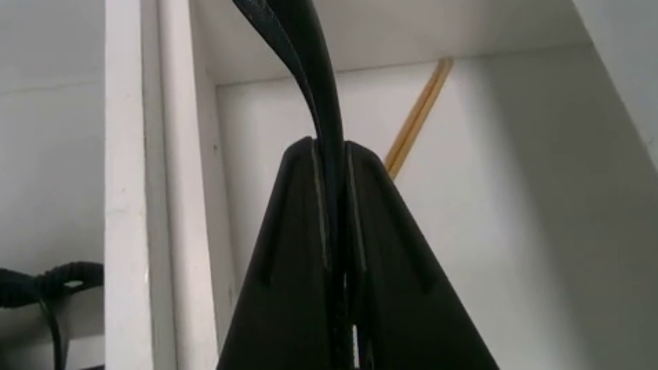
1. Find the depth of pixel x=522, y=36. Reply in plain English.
Pixel x=522, y=36 appears at a camera distance of 0.41 m.
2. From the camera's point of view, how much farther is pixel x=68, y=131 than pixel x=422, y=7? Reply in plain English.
Pixel x=68, y=131 sits deeper in the scene than pixel x=422, y=7, by 0.44 m.
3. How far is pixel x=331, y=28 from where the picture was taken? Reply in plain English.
The depth of pixel x=331, y=28 is 0.34 m.
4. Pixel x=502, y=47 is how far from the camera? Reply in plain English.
From the viewpoint of this photo, pixel x=502, y=47 is 0.42 m away.
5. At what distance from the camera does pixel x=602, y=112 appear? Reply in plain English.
The camera sees pixel x=602, y=112 at a depth of 0.44 m.
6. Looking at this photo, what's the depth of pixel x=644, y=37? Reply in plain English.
The distance from the camera to pixel x=644, y=37 is 0.20 m.
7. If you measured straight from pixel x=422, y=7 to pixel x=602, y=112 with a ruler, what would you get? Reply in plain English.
The straight-line distance between pixel x=422, y=7 and pixel x=602, y=112 is 0.22 m.
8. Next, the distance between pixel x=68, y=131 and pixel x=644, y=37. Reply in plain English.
The distance separating pixel x=68, y=131 and pixel x=644, y=37 is roughly 0.85 m.
